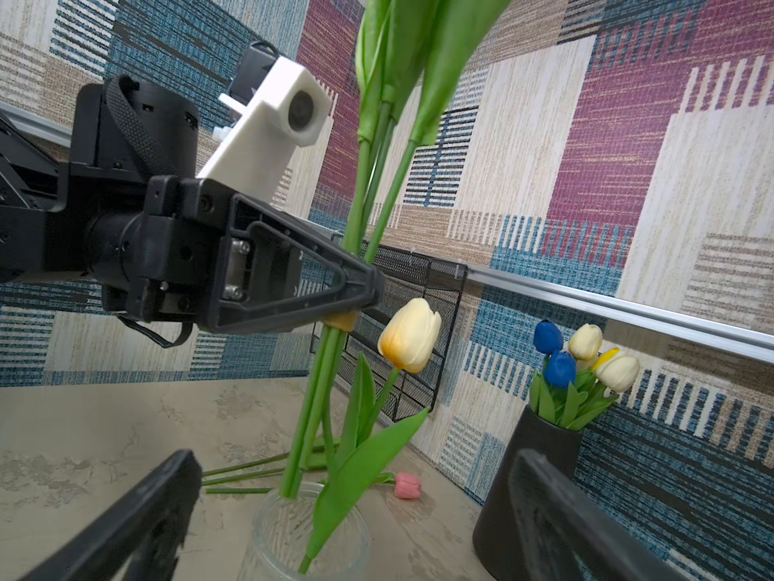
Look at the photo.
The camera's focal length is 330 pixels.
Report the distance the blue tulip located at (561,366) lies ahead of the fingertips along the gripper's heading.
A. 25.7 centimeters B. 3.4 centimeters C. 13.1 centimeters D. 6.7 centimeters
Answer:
A
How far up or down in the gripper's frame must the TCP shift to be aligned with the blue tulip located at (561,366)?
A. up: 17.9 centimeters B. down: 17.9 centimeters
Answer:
B
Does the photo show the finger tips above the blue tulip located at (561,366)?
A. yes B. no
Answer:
B
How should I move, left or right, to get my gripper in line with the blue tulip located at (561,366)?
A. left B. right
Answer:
B
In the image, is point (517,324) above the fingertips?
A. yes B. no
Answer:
A
